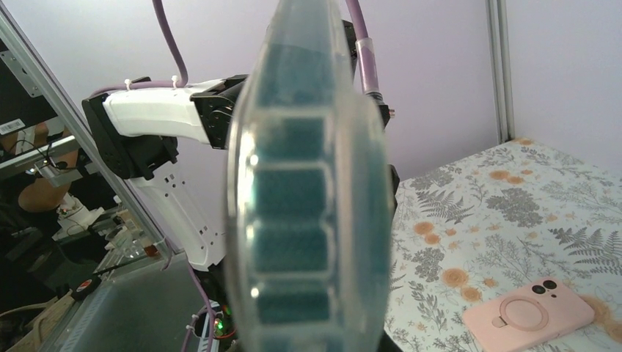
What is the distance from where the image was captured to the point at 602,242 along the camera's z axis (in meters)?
0.50

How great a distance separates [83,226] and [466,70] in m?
1.48

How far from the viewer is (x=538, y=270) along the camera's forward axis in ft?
1.63

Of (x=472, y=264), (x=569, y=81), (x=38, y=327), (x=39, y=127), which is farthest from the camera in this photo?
(x=38, y=327)

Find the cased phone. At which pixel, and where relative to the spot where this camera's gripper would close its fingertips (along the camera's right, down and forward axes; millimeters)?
(528, 317), offset (296, 157, 334)

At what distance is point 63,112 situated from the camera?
71.7 centimetres

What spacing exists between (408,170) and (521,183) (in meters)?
0.29

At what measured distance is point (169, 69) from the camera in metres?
0.72

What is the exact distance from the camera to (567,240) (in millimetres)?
523

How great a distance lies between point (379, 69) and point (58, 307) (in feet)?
4.33

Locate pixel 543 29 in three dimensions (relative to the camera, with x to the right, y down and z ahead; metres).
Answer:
(0.483, -0.312, 0.652)

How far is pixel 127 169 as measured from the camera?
442 millimetres

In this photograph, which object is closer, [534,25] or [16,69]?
[534,25]

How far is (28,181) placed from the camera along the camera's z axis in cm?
106.2

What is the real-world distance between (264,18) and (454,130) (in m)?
0.57

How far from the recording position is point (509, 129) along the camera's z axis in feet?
2.84

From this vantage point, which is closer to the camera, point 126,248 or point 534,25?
point 534,25

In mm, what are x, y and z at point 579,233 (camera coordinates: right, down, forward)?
(451, 92, 526)
